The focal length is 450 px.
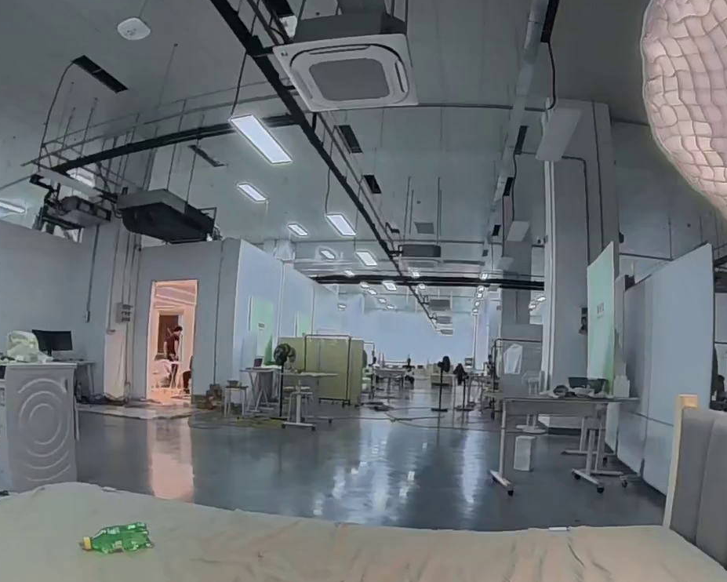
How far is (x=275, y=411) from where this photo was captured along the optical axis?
20.854ft

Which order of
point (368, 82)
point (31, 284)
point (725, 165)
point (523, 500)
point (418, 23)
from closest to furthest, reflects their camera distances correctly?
point (725, 165)
point (523, 500)
point (368, 82)
point (418, 23)
point (31, 284)

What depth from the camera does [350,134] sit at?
7605mm

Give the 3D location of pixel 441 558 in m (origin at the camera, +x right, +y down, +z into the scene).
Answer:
(0.171, 0.593, 0.856)

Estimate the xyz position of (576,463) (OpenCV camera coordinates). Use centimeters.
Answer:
(213.8, 165.9, 386.0)

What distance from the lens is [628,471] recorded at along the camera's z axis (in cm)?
337.6

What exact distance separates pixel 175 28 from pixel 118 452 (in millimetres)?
5138

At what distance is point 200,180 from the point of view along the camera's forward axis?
25.455 ft

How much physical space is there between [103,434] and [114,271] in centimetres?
356.8

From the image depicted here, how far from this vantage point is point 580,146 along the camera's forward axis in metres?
6.088

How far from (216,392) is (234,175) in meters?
3.916

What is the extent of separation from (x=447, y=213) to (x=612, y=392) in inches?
210.96

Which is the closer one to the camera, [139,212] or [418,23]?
[418,23]

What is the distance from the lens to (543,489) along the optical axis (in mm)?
2954

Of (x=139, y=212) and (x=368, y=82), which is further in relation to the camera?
(x=139, y=212)

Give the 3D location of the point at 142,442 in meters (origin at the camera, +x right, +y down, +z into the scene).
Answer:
(-2.466, 1.543, 4.325)

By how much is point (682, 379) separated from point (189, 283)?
738.3cm

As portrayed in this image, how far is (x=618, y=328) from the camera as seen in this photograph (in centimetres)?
364.2

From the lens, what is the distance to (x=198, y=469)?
11.311 feet

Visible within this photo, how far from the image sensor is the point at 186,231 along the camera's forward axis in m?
7.549

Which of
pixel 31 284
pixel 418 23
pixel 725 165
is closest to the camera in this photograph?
pixel 725 165

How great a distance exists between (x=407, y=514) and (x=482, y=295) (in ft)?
17.254

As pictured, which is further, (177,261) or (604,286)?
(177,261)
